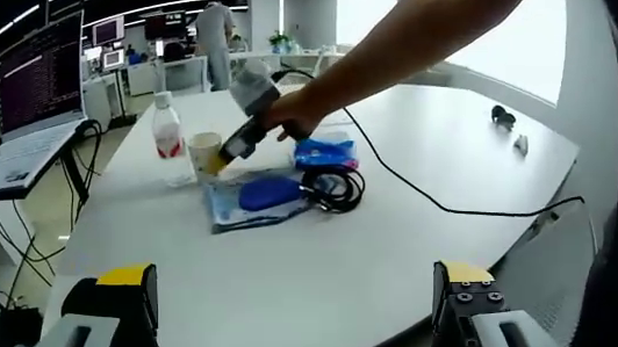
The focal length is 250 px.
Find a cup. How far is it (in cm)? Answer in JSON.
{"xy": [206, 144], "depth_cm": 45.3}
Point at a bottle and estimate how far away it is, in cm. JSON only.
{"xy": [166, 123], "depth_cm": 38.1}
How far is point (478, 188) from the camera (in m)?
0.418
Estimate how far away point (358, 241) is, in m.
0.321
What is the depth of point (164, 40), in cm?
274.7
